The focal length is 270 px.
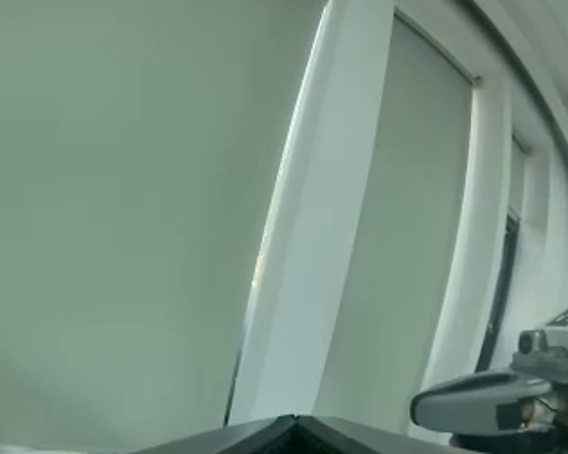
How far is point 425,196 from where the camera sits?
4.146ft

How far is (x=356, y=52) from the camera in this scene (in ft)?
3.136

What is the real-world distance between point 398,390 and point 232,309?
3.174 feet

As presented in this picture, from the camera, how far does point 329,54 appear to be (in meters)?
0.947

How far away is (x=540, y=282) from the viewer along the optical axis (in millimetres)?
1598

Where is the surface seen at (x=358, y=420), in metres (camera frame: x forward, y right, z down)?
(1.022, 0.350, 0.889)

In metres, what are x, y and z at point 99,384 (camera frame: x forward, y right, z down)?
(0.653, -0.580, 0.456)

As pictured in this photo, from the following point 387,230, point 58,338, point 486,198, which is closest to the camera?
point 58,338

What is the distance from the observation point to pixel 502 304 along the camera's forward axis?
1.769m

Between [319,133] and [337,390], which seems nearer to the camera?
[319,133]

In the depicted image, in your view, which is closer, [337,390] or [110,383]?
[110,383]

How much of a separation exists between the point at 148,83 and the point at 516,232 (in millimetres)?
2639

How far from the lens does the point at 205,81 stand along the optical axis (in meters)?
0.882

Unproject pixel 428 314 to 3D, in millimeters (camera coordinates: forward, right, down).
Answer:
(1243, 751, 430)

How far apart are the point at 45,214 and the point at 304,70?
3.319ft

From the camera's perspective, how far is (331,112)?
87.3cm

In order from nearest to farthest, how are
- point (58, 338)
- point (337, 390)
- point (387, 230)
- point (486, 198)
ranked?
point (58, 338)
point (337, 390)
point (387, 230)
point (486, 198)

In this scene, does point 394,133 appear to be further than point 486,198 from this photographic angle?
No

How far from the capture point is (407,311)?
1173mm

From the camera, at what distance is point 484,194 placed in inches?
52.65

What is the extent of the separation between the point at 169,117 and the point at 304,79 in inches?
20.75

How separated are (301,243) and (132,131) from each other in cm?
61.1

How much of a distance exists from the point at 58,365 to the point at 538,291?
282.3 centimetres
